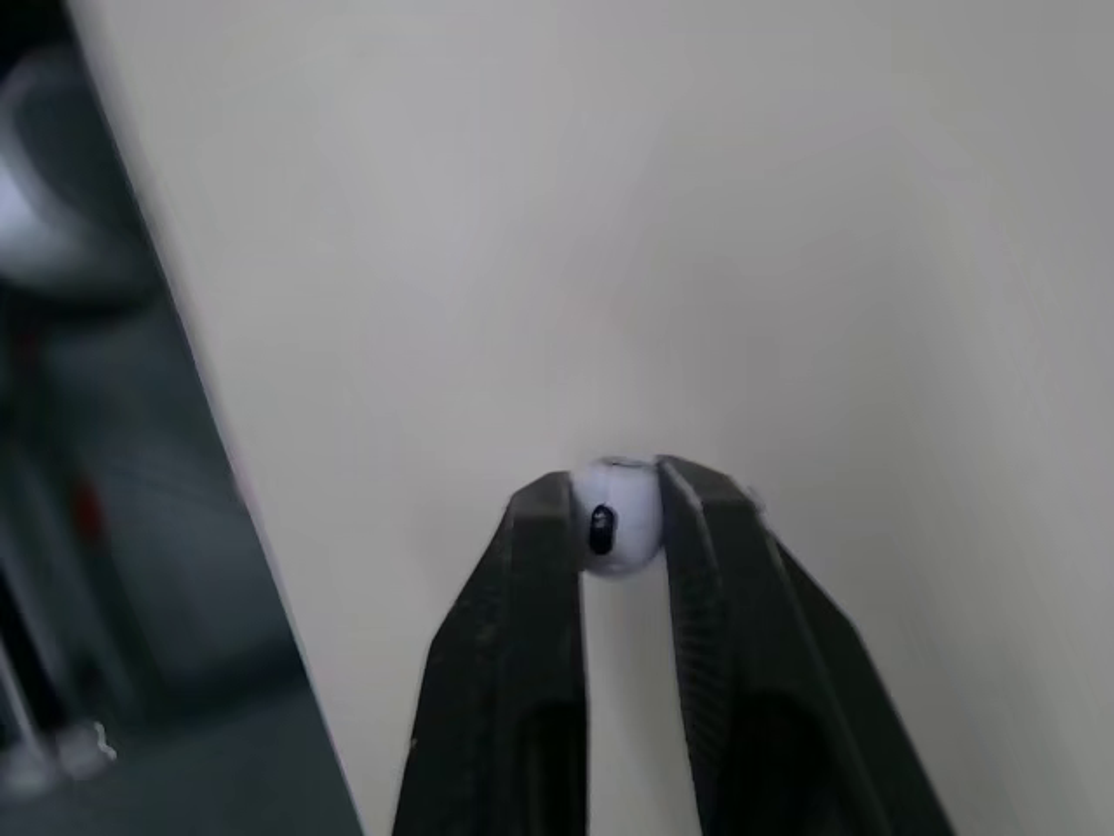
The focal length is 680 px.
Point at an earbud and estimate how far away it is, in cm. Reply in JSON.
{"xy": [617, 497], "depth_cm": 9.3}
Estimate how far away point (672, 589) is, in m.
0.085
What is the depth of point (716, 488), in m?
0.081
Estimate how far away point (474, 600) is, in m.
0.070
